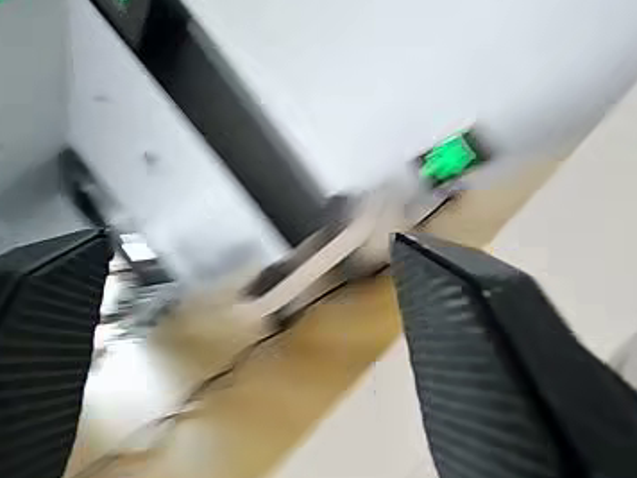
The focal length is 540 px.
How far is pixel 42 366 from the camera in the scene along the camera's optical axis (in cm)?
7.1

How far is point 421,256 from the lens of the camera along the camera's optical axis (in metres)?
0.09

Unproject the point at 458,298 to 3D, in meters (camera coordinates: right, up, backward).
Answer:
(0.019, -0.008, -0.076)

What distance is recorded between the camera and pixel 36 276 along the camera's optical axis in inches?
2.76

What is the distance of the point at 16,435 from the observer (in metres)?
0.07

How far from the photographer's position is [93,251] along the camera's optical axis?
0.09 meters

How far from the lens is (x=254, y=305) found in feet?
2.40

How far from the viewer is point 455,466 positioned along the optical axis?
8.0 centimetres

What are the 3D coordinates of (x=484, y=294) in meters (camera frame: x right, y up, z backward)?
(0.021, -0.007, -0.072)

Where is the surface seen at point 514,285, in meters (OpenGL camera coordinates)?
(0.025, -0.006, -0.074)

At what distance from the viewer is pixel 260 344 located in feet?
2.64

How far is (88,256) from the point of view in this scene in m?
0.09
